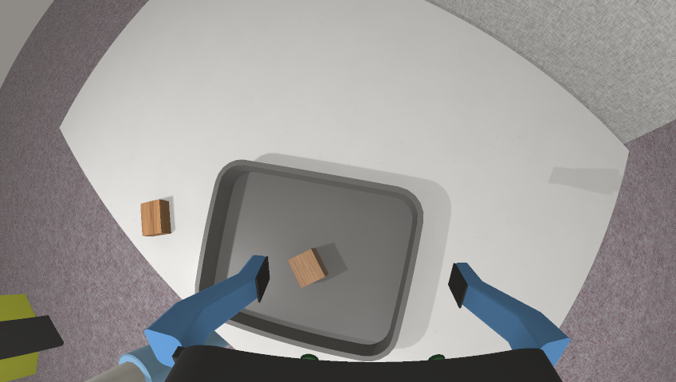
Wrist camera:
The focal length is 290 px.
- the tray at pixel [346, 240] depth: 37.6 cm.
- farthest of pixel [482, 76] and pixel [18, 225]: Pixel [18, 225].
- camera depth of pixel [282, 210]: 39.2 cm.
- pixel [60, 324] depth value: 106.5 cm.
- the block at pixel [308, 267] observed depth: 34.5 cm.
